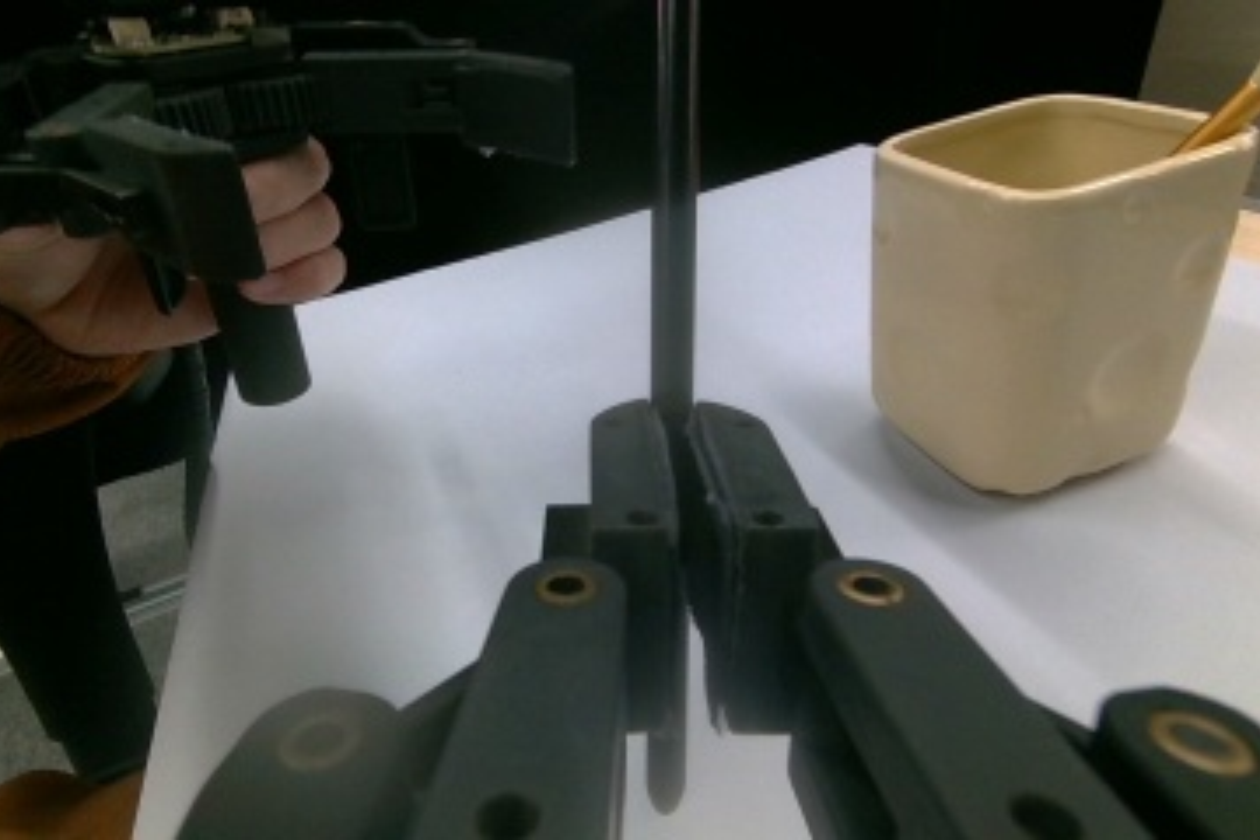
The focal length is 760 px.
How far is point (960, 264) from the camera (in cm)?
22.7
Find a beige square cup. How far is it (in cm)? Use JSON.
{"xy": [1055, 232], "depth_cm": 20.2}
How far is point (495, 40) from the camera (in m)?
0.757
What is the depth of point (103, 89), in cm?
17.5
